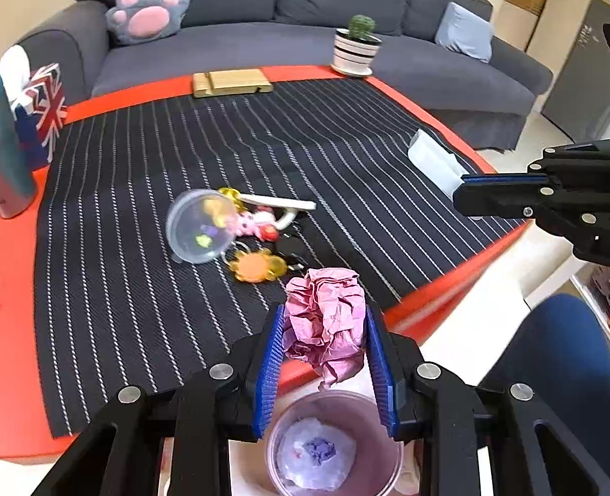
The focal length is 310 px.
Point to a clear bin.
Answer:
(334, 450)

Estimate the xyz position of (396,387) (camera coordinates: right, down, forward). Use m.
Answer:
(0.023, 0.037, 0.073)

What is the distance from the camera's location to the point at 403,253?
0.287 metres

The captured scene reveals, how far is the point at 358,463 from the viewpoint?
49.7 centimetres

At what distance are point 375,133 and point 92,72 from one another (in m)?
0.674

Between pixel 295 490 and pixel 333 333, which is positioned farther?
pixel 295 490

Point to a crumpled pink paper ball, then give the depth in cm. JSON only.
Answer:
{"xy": [325, 324], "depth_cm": 10.1}

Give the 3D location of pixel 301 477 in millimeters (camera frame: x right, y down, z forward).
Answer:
(-14, 446, 484)

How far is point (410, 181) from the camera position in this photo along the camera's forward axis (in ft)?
1.187

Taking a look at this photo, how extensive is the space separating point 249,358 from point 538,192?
14.3cm

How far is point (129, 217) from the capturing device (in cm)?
26.5

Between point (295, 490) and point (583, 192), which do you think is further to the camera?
point (295, 490)

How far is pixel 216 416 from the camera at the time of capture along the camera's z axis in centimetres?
6.5

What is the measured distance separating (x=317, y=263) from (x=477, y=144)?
5.012 ft

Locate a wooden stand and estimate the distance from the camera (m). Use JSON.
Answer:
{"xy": [230, 82], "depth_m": 0.440}

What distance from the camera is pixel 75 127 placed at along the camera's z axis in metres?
0.349

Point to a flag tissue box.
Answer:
(42, 118)

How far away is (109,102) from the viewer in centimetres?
40.0

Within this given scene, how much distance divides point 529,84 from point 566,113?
181.9 centimetres

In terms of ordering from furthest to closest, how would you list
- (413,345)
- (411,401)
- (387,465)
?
1. (387,465)
2. (413,345)
3. (411,401)

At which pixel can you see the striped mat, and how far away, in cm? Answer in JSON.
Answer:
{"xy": [145, 178], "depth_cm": 29.1}

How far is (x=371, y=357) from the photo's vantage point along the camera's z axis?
0.319ft

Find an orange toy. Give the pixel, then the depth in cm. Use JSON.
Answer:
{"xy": [256, 266], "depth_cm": 24.2}
